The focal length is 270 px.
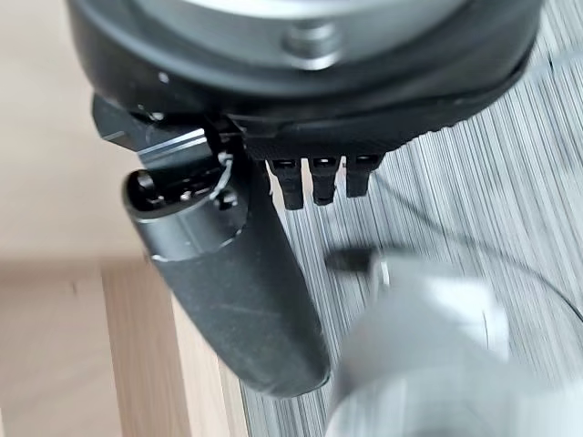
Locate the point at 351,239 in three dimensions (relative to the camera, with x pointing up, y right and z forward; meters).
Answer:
(-0.026, 0.138, 0.617)

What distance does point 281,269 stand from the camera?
0.243 feet

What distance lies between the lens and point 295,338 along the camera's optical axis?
0.080 meters

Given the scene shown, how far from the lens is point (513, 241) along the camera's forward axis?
1.723 ft

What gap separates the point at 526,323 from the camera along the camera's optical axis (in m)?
0.510

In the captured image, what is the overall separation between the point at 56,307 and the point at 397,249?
60.0cm

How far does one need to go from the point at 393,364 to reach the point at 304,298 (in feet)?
0.415

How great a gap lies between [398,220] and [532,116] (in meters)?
0.308

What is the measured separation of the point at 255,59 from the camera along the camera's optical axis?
0.045 meters

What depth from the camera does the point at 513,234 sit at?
1.726 ft

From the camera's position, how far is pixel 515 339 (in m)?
0.514

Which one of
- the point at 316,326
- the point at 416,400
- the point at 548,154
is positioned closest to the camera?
the point at 316,326

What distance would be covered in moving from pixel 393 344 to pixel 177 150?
0.623ft

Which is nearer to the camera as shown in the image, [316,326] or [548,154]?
[316,326]

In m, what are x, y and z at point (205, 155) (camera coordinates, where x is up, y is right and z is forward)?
(0.016, -0.019, 0.061)

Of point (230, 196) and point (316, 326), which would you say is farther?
point (316, 326)

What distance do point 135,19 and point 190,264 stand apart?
4.5 centimetres

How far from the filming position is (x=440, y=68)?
4.8 centimetres

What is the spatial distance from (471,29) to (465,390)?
0.187 metres

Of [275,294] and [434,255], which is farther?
[434,255]

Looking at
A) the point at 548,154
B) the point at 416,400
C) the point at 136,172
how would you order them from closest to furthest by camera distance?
1. the point at 136,172
2. the point at 416,400
3. the point at 548,154

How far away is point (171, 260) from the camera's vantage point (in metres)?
0.061

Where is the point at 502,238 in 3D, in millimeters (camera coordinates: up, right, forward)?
(-21, 410, 532)
